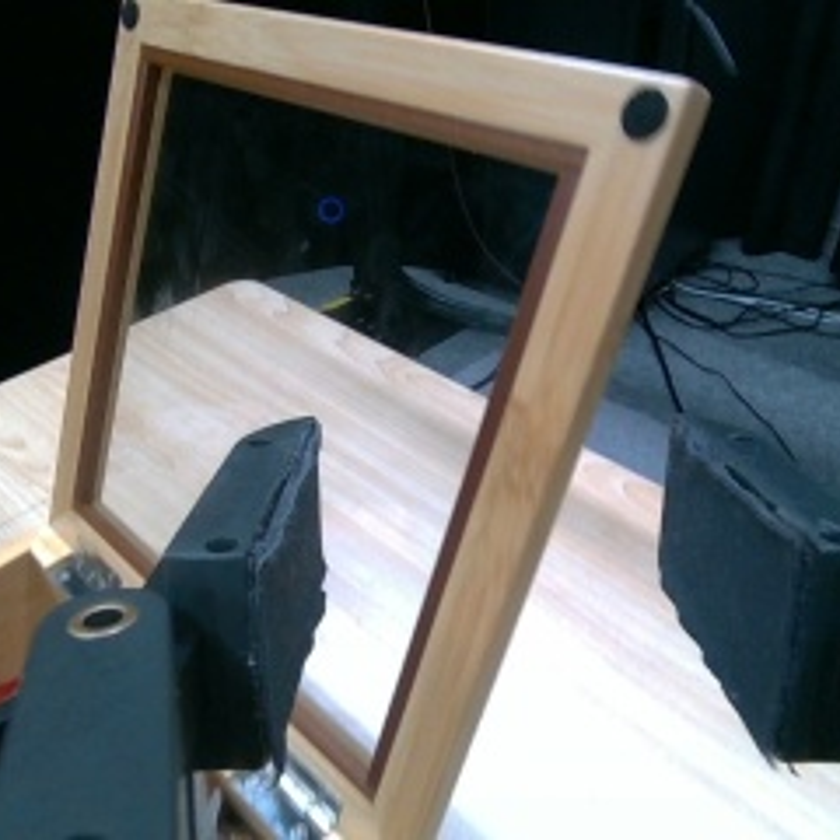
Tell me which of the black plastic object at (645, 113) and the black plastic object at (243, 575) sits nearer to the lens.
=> the black plastic object at (243, 575)
